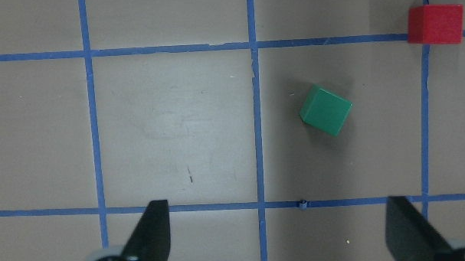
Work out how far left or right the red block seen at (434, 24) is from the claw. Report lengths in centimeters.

right: 22.0

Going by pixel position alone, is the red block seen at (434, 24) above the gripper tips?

yes

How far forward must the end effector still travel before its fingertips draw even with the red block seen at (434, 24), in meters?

0.298

